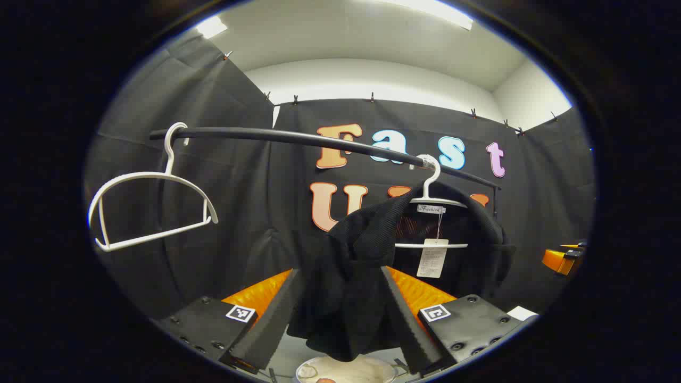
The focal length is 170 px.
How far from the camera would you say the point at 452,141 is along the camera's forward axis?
3.031 ft

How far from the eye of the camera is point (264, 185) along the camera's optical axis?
1.086 metres

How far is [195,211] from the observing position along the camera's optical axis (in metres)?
0.509

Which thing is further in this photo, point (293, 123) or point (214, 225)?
point (293, 123)

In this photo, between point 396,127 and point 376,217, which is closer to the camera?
point 376,217

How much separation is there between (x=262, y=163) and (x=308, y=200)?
0.433m

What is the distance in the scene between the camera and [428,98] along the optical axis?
105.0 cm

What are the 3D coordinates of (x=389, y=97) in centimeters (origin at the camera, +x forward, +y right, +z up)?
(110.8, 38.5, 86.4)

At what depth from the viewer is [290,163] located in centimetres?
114.4

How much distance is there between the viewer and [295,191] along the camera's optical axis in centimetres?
113.2

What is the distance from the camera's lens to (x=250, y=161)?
0.934 m

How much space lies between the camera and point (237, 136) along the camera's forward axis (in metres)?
0.184

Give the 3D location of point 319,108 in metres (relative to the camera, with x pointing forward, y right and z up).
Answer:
(1.184, -0.172, 0.768)

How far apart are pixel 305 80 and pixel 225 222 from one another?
60.20 inches

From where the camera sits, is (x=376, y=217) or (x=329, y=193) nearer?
(x=376, y=217)

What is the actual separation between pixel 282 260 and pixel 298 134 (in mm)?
1097

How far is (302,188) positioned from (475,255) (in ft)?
3.365
